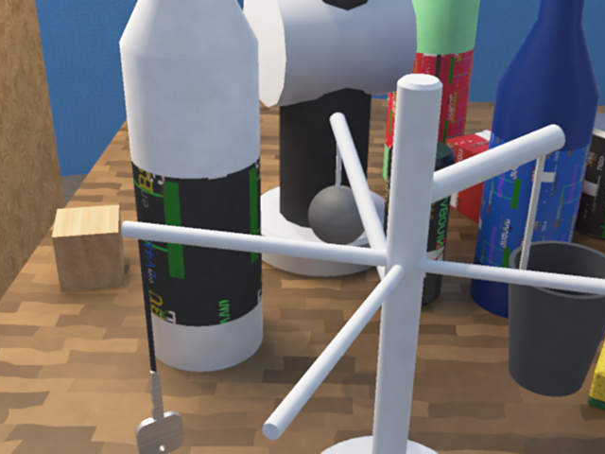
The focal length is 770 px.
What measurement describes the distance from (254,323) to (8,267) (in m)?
0.58

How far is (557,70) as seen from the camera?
54.1 cm

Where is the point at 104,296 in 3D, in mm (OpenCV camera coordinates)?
(-167, 59, 656)

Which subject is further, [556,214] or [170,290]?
[556,214]

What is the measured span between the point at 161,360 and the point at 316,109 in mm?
239

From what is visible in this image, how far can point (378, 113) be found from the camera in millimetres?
1079

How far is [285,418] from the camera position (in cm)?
25.1

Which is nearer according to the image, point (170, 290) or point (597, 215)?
point (170, 290)

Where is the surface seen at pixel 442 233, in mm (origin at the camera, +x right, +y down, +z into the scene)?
(114, 5, 619)

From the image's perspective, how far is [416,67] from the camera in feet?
2.59

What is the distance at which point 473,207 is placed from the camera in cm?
78.4

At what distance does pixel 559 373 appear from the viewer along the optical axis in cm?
44.1

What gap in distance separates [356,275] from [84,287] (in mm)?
237

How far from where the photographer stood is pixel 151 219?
1.706 ft

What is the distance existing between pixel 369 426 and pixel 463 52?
0.43 meters

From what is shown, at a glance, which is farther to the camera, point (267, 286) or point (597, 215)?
point (597, 215)

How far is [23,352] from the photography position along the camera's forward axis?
587mm
